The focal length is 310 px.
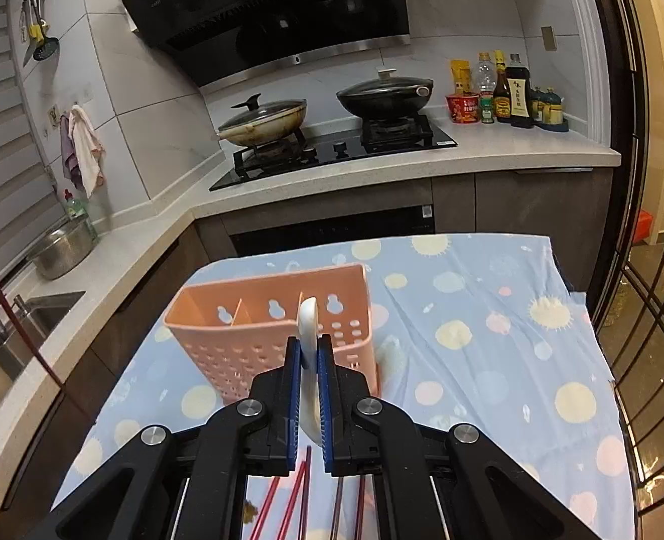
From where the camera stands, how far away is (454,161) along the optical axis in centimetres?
68.7

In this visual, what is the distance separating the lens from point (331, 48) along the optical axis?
0.96 metres

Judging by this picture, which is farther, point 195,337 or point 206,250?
point 206,250

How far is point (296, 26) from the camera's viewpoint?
0.87 m

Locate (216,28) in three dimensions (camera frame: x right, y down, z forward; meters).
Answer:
(-0.392, -0.858, 0.800)

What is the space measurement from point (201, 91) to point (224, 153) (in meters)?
0.32

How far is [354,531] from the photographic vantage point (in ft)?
0.65

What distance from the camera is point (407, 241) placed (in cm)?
51.8

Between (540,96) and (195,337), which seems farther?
(540,96)

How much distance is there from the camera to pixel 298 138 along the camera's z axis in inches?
42.73

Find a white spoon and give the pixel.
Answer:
[308, 329]

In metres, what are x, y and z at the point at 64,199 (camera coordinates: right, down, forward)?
(-0.987, -0.266, 0.819)

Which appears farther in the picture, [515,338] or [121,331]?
[121,331]

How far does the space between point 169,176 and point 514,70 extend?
1.24m

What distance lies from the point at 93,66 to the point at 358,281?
99.5 centimetres

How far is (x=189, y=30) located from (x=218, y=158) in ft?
1.98

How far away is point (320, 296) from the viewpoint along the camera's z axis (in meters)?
0.29

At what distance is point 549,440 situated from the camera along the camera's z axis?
21.4 centimetres
